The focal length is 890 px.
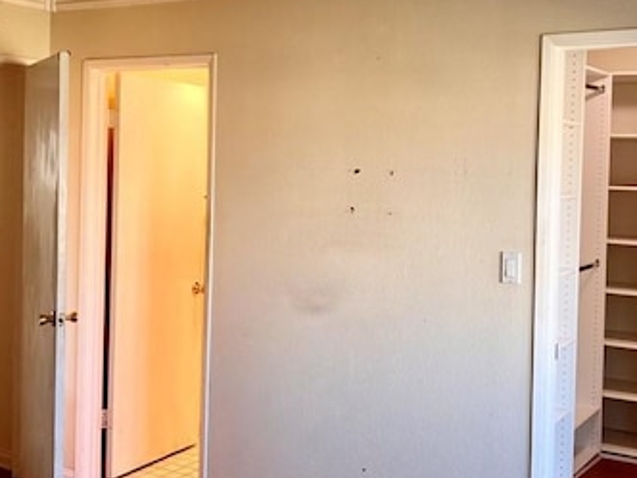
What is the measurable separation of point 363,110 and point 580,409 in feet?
7.21

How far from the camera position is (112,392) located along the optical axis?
4.41m

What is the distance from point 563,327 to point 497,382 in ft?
1.12

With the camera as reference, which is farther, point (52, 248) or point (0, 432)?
point (0, 432)

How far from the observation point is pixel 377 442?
11.3 ft

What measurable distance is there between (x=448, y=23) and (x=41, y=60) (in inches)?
78.9

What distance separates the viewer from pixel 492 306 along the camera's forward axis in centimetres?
318

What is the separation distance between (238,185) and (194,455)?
1.83 metres

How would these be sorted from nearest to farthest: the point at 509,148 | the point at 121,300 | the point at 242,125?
the point at 509,148 → the point at 242,125 → the point at 121,300

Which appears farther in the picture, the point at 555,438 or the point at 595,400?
the point at 595,400

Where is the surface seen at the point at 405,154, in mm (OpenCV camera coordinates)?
(327, -316, 3315)

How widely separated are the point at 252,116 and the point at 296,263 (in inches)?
25.0

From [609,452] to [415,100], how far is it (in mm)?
2666

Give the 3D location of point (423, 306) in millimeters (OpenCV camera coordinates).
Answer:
(389, 248, 3314)

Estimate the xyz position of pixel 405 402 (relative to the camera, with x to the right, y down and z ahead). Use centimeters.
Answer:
(33, 61, 337)

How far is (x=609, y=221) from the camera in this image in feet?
16.8

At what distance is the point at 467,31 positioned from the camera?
316 centimetres

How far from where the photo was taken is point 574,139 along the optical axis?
129 inches

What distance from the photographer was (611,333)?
512 cm

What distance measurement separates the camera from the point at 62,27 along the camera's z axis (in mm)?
4235

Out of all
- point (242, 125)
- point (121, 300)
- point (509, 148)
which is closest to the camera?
point (509, 148)

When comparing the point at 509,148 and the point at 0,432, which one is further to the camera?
the point at 0,432

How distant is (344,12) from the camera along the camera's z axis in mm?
3416
